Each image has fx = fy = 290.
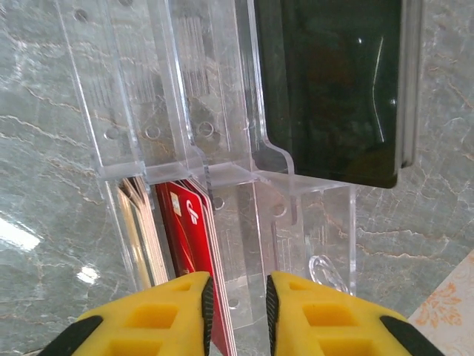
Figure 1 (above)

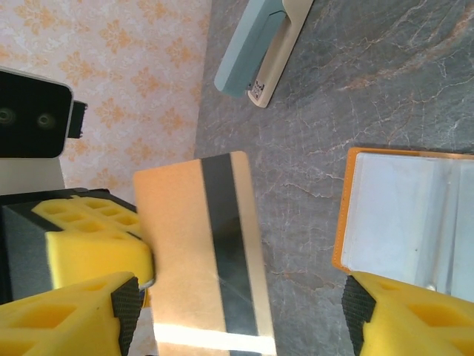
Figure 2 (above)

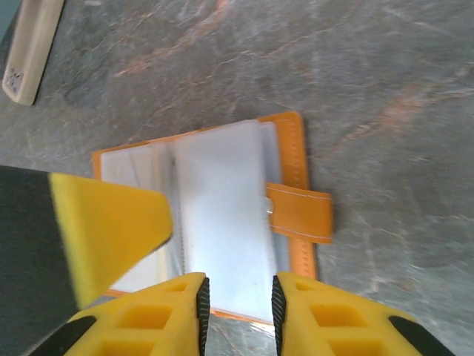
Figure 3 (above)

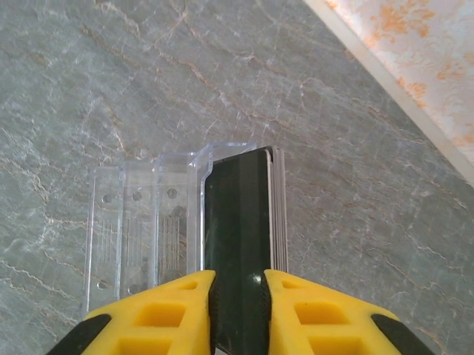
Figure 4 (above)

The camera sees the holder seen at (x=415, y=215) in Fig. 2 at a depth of 191 mm.
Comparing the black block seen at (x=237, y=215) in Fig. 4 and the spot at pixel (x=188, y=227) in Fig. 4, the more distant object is the spot at pixel (x=188, y=227) in Fig. 4.
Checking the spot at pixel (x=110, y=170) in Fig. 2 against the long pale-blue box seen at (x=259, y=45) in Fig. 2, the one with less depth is the long pale-blue box seen at (x=259, y=45) in Fig. 2.
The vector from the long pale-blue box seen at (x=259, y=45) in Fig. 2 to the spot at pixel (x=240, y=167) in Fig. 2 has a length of 247 mm.
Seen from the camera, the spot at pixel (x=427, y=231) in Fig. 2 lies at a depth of 184 mm.
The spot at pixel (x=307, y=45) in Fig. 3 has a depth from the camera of 138 mm.
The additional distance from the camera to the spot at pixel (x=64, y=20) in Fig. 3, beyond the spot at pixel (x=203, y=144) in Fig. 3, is 82 mm.
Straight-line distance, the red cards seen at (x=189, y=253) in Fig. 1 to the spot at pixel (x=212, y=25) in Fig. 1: 125 mm.
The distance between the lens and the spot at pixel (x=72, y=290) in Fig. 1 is 186 mm.
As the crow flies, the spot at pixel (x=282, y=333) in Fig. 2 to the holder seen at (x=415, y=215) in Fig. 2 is 211 mm.
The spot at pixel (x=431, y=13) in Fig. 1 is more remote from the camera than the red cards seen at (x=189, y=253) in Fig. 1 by 59 mm.
